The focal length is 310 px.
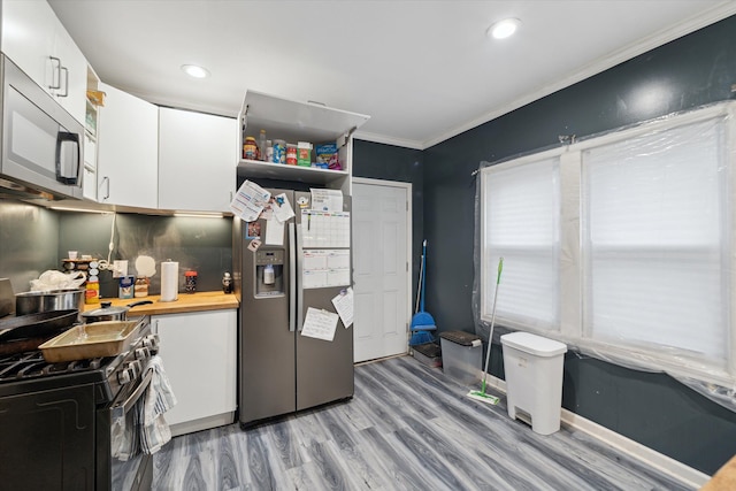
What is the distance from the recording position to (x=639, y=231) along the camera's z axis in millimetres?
1896

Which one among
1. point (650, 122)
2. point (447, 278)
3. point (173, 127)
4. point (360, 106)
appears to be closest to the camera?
point (650, 122)

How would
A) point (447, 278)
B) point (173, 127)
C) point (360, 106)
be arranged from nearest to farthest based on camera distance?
point (173, 127)
point (360, 106)
point (447, 278)

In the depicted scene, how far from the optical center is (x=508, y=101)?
2658 mm

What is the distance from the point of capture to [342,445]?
2.03m

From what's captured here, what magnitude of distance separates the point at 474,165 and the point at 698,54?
158cm

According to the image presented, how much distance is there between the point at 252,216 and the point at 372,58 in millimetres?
1341

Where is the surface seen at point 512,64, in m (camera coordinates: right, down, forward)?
(0.99, -1.24, 2.13)

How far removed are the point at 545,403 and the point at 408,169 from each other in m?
2.63

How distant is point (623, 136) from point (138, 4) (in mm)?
2831

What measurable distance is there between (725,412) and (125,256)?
3.86 metres

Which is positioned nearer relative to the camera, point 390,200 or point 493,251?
point 493,251

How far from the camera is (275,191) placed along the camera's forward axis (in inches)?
90.0

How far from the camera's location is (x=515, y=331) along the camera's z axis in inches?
104

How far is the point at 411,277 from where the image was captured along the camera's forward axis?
3678 millimetres

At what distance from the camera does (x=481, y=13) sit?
1.64 meters

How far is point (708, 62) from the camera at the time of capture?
5.41 ft

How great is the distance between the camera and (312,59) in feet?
6.70

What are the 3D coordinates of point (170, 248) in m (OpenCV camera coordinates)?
(-1.62, 0.03, 2.55)

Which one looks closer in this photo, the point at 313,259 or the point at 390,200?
the point at 313,259

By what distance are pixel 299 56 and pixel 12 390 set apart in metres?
2.08

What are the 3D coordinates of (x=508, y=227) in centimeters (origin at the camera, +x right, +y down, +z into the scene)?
(123, -16, 271)

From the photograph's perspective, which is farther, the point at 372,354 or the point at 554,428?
the point at 372,354
